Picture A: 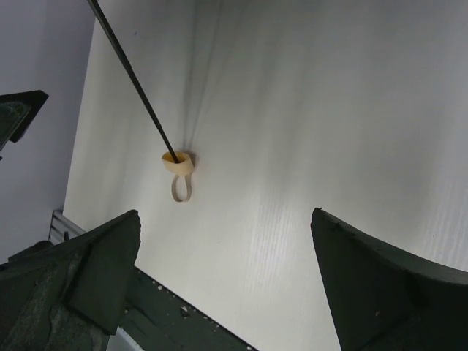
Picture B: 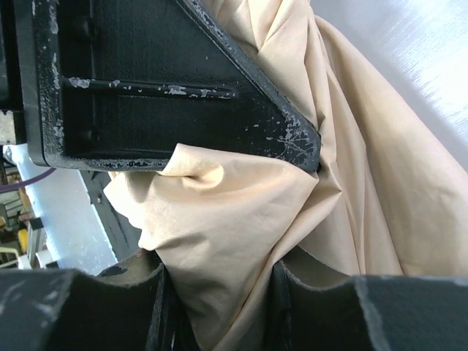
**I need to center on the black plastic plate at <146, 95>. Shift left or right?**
left

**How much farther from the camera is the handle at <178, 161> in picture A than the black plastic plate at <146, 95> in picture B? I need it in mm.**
357 mm

